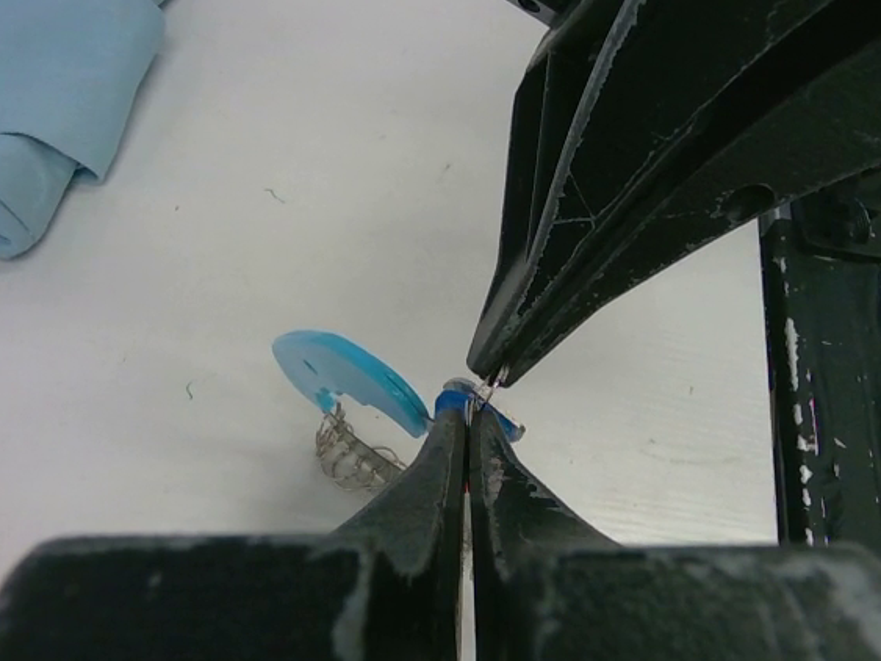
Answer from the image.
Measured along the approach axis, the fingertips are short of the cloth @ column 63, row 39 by 298 mm.
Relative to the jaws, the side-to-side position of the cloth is 247 mm to the left.
